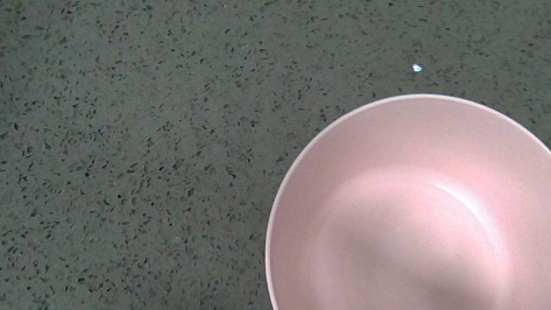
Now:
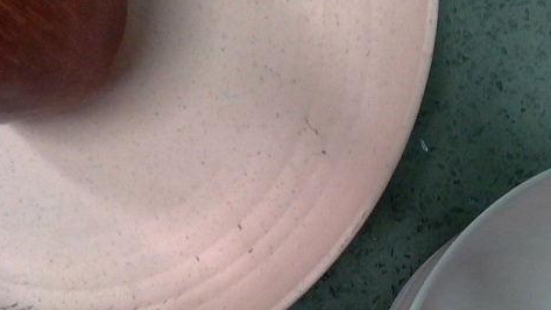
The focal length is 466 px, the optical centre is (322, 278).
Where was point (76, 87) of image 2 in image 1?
out of view
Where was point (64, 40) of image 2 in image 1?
out of view
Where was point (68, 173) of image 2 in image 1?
out of view
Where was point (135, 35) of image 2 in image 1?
out of view
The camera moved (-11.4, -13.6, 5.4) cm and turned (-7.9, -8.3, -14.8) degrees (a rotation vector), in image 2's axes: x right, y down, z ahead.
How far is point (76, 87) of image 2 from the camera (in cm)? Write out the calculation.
In image 1: out of view, so can't triangulate
Estimated depth ≈ 13.0 cm
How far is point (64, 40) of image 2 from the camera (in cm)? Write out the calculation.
In image 1: out of view, so can't triangulate
Estimated depth ≈ 10.6 cm
